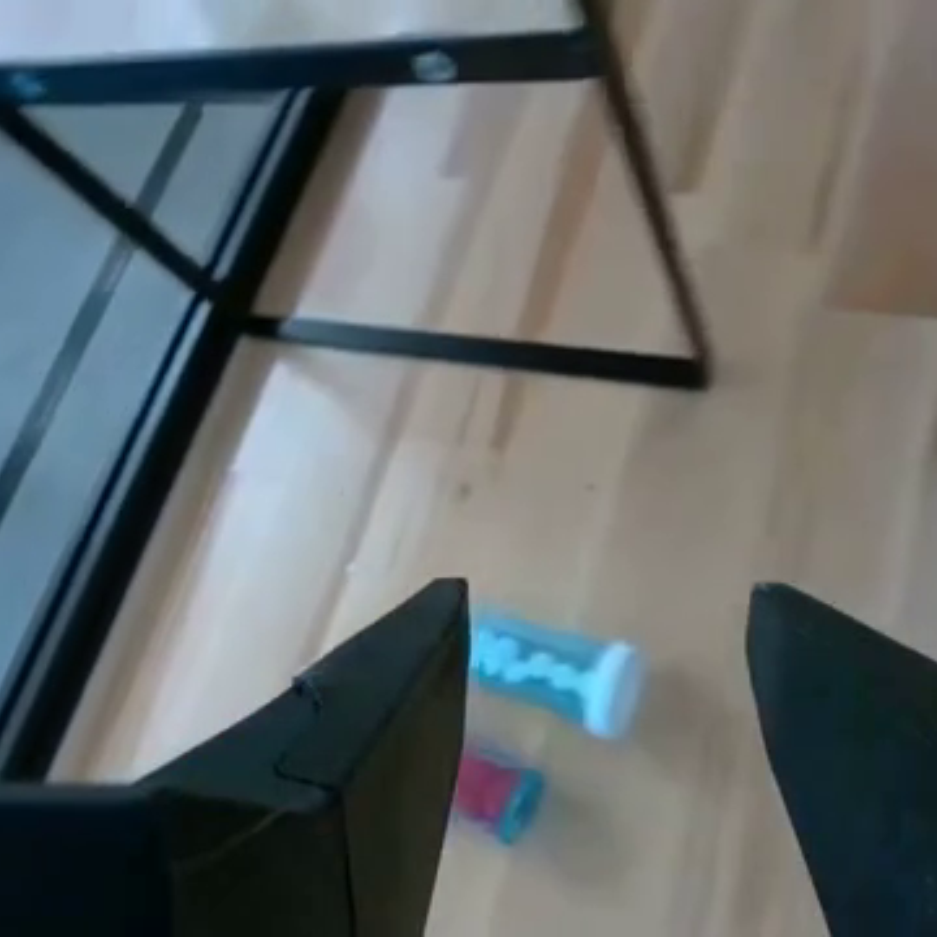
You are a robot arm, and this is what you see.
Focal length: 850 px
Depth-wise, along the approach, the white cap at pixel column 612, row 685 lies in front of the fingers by 3.8 in.
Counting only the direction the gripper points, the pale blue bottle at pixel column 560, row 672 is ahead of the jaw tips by 4.1 in.
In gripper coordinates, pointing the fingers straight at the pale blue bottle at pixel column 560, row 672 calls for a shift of 0.3 in to the left and 3.0 in down.
